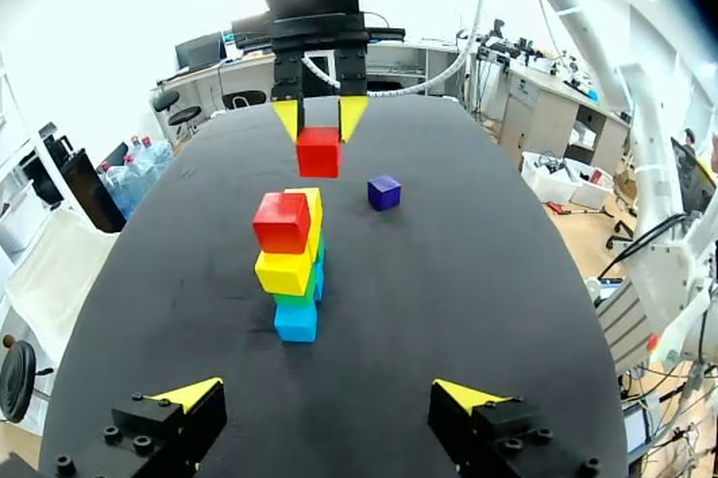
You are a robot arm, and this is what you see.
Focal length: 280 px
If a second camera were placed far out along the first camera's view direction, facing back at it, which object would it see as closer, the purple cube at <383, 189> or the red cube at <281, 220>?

the purple cube

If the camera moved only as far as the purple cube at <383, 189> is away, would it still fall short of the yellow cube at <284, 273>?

no

